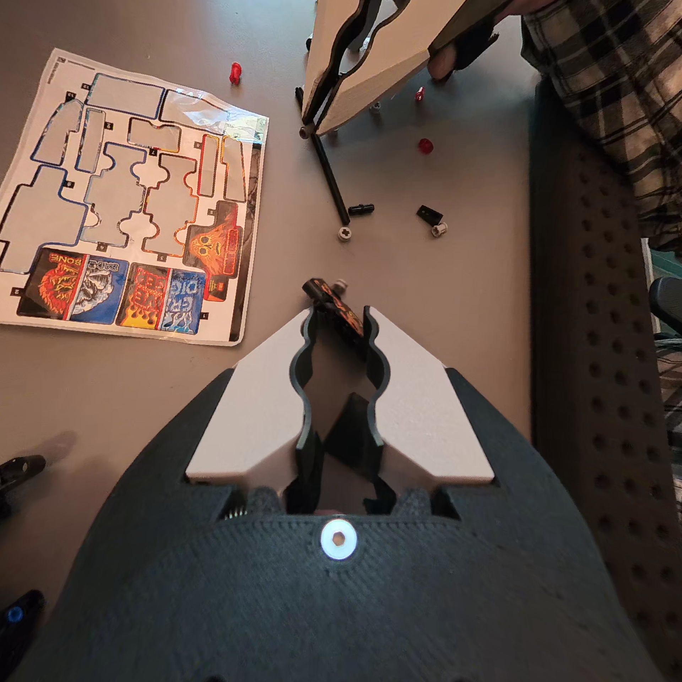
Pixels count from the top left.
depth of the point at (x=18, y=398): 4.4 inches.
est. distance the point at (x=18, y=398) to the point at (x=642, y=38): 14.9 inches.
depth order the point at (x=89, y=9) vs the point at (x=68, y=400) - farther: The point at (x=89, y=9).
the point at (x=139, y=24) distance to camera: 6.4 inches.
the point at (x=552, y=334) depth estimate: 7.4 inches.
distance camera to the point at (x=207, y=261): 5.7 inches.
